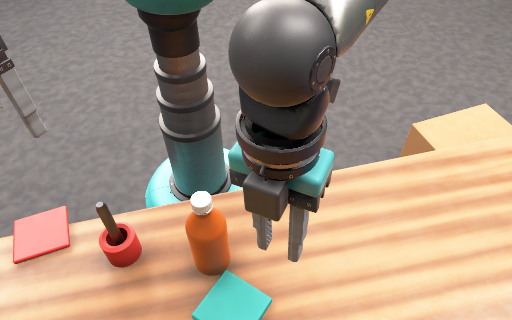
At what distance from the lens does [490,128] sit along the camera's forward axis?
1592mm

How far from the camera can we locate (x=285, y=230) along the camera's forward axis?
2.231 ft

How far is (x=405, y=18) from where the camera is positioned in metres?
2.632

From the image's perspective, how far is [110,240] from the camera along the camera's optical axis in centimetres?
63.5

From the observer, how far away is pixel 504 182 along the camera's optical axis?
74.5 centimetres

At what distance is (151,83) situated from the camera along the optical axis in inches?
85.93

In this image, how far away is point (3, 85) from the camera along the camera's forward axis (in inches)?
16.82

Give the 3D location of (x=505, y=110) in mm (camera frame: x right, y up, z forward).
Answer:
(1281, 254, 1995)

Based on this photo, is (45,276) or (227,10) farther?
(227,10)

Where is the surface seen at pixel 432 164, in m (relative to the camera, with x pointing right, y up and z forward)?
(0.353, -0.009, 0.778)

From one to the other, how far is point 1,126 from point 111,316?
1.787 m

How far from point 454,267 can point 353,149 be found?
122.2 centimetres

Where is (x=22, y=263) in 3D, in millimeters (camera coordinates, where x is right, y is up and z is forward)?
(-387, -172, 644)

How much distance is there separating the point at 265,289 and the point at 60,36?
2.523 m

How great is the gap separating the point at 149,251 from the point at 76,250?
125 millimetres

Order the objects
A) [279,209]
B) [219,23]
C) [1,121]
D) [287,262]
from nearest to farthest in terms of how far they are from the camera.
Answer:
[279,209] < [287,262] < [1,121] < [219,23]

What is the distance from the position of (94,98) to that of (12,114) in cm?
41.2

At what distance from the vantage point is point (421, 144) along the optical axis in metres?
1.592

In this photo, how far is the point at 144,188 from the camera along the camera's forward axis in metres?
1.684

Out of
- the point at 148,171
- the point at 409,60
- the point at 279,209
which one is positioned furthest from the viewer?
the point at 409,60

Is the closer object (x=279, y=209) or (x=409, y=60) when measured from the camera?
(x=279, y=209)

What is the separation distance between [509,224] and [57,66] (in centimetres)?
238.9

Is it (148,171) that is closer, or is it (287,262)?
(287,262)
